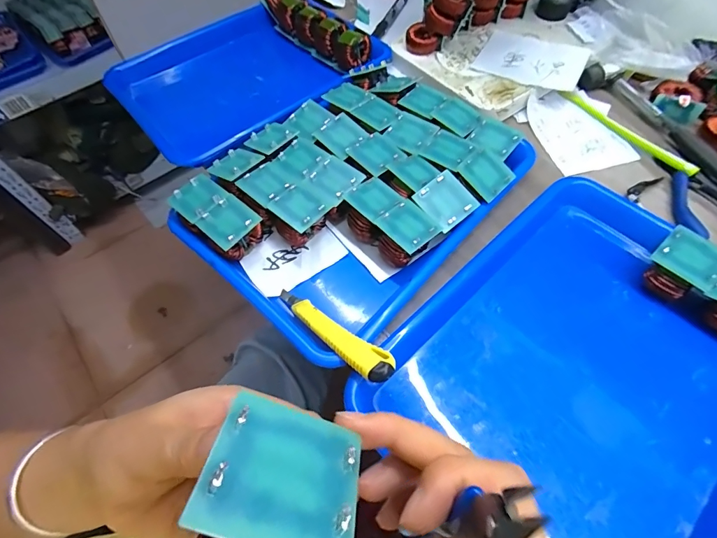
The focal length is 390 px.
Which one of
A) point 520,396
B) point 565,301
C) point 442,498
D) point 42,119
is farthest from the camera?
point 42,119

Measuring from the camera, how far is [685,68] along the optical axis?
465 mm

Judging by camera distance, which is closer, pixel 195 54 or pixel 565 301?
pixel 565 301

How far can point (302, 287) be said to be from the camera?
377 mm

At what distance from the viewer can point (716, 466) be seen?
0.282m

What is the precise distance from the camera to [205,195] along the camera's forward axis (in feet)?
1.250

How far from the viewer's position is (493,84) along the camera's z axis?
1.620 ft

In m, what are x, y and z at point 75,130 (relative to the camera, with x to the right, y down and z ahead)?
(-0.933, -0.456, 1.284)

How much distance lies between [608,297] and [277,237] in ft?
1.067

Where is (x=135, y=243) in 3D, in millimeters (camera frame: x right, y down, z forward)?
(-801, -91, 1405)

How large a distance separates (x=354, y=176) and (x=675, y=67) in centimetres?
41.5

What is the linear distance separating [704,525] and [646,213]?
25.7 cm

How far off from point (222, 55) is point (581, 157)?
21.06 inches

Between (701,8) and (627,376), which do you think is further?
(701,8)

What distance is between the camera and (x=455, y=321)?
0.346m

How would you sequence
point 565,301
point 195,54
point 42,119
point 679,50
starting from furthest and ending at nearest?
point 42,119 → point 195,54 → point 679,50 → point 565,301

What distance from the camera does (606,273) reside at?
1.211 ft

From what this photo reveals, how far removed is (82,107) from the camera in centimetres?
127.9

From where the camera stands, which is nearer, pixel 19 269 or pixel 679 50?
pixel 679 50

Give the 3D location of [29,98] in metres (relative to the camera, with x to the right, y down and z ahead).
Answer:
(-0.878, -0.456, 1.041)

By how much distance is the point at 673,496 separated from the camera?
0.893 ft

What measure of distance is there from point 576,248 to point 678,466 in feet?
0.634

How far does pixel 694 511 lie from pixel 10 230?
1685 millimetres
